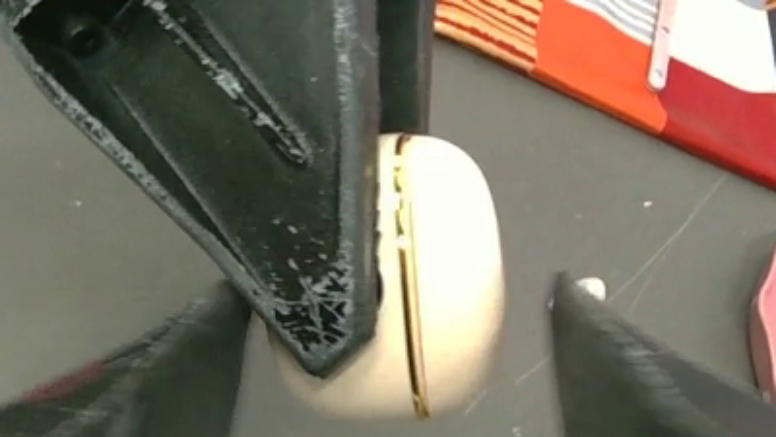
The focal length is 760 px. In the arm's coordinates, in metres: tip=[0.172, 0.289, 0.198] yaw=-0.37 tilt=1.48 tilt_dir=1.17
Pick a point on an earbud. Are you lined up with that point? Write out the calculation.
Earbud: at (425, 362)
Going straight down, the gripper lands at: (399, 296)
Error right in the image ≈ 0.001 m
Error up in the image ≈ -0.018 m
Image right, in the arm's axes = (cos(yaw), sin(yaw)) = (cos(-0.37), sin(-0.37)) = (0.932, -0.362)
Image up, in the arm's axes = (-sin(yaw), cos(yaw)) = (0.362, 0.932)
Move = error right × image right + error up × image up = 0.001 × (0.932, -0.362) + (-0.018) × (0.362, 0.932) = (-0.006, -0.017) m
New position = tip + move = (0.172, 0.289) + (-0.006, -0.017) = (0.166, 0.272) m
Length of the move = √((-0.006)² + (-0.017)²) = 0.018 m
Lined up (within 0.02 m)? 0.018 < 0.02, so yes
